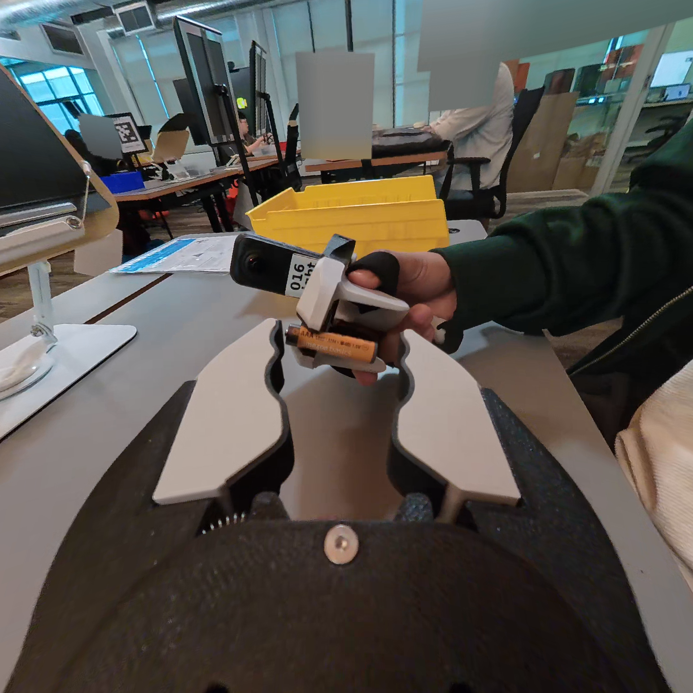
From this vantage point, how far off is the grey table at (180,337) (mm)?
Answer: 365 mm
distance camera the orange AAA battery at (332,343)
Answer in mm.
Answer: 134 mm
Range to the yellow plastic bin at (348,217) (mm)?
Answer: 407 mm
